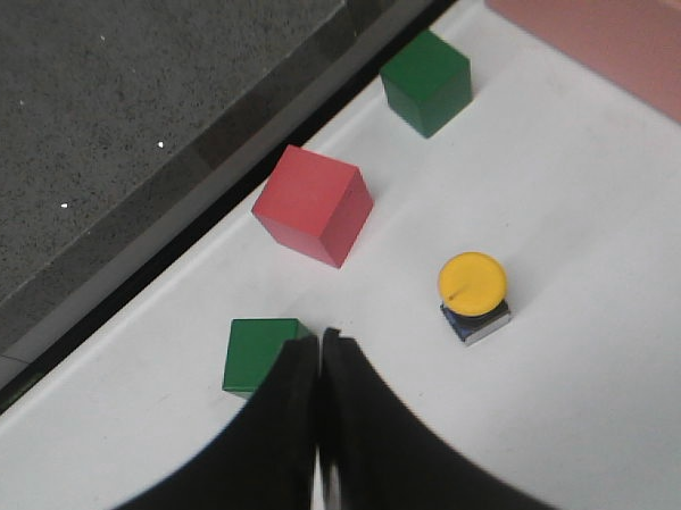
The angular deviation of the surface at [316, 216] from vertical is 90 degrees.
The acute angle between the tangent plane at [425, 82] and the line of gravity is 87 degrees.
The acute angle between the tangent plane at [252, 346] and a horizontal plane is 1 degree.
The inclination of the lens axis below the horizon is 63 degrees.
